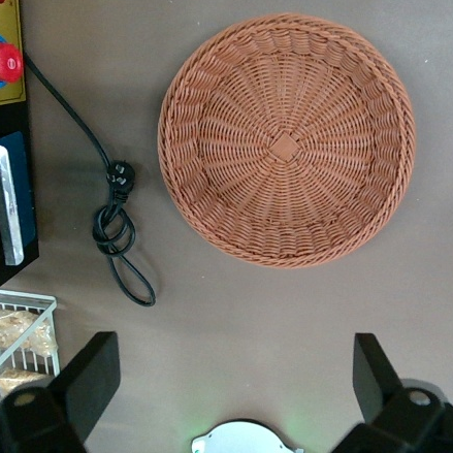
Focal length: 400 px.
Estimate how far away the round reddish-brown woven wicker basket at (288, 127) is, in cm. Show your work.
Physical span ≈ 28.9 cm
Edges: (159, 140), (414, 140)
Span in pixels = 414 - 159 = 255 px
Distance from the camera = focal length × physical span / span in pixels = 400 × 28.9 / 255 = 45.3 cm
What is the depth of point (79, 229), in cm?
58.4
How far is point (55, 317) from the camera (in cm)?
65.0
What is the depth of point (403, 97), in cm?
42.2
